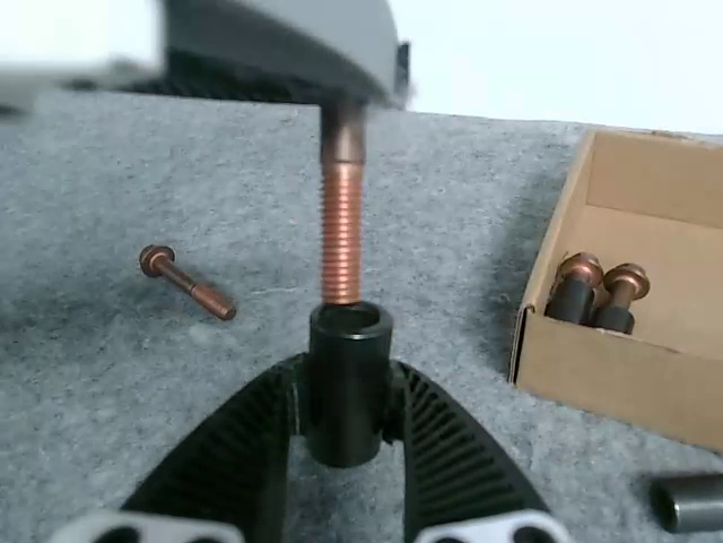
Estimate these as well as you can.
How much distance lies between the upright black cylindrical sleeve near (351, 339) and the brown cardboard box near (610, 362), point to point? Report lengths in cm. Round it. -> It comes to 12 cm.
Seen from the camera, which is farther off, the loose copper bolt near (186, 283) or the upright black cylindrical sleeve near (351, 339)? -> The loose copper bolt, it's more distant.
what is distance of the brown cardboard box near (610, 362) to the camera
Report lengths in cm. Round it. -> It's roughly 18 cm from the lens.
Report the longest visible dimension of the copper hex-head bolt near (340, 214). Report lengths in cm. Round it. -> About 4 cm.
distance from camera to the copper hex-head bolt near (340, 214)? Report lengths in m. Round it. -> I'd say 0.11 m.
